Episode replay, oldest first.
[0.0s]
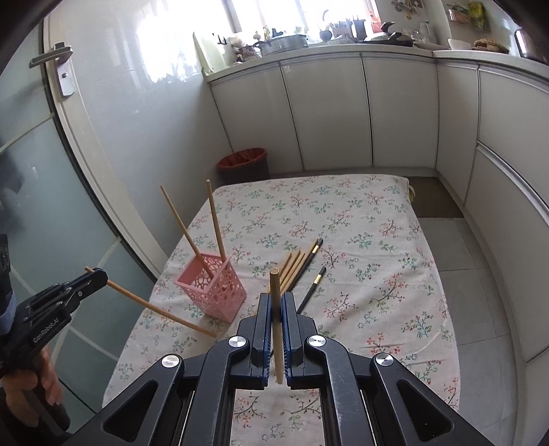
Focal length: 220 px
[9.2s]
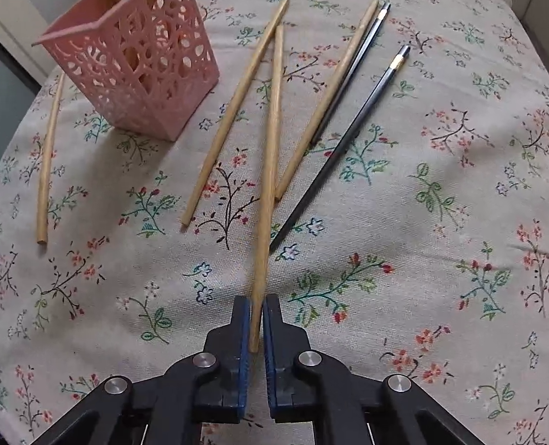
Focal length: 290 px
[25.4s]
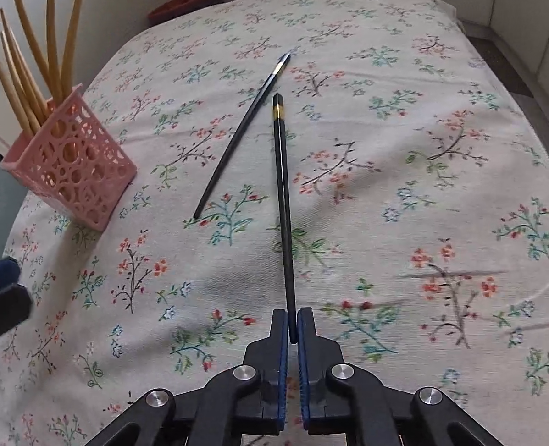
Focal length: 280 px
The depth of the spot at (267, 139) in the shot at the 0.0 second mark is 115.7 centimetres.
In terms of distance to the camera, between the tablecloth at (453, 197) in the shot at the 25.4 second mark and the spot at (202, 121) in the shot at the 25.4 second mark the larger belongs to the spot at (202, 121) in the shot at the 25.4 second mark.
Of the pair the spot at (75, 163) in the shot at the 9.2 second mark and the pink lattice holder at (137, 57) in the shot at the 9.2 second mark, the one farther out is the spot at (75, 163) in the shot at the 9.2 second mark.
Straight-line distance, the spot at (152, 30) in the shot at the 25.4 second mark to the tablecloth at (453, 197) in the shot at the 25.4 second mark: 59.6 centimetres.
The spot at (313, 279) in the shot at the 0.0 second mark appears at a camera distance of 38.1 centimetres.
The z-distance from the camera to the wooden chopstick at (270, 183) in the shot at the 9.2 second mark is 15.5 centimetres.
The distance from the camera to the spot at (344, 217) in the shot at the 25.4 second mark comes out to 15.9 centimetres.
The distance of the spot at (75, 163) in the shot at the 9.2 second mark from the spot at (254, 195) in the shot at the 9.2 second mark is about 15.1 centimetres.
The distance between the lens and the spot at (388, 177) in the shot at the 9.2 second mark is 15.0 centimetres.
